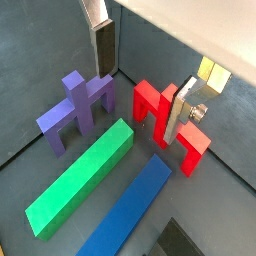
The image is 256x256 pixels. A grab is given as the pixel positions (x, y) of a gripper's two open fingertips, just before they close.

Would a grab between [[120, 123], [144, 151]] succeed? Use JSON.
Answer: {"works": false, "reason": "off_balance"}

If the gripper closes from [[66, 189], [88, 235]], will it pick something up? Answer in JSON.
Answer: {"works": false, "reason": "finger_hits_object"}

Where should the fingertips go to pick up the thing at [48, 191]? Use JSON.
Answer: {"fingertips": [[70, 164], [96, 203]]}

